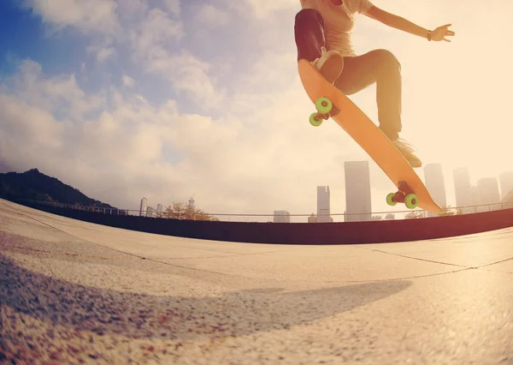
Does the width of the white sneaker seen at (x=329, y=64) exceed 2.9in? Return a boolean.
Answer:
True
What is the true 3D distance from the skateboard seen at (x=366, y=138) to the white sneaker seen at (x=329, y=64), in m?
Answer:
0.337m.
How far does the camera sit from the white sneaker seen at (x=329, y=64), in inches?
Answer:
43.4in.
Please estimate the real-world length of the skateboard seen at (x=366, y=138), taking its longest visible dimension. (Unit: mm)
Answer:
823mm.
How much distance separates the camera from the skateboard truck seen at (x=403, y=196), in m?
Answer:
1.185m.
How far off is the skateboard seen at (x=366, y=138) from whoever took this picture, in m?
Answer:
1.207m.
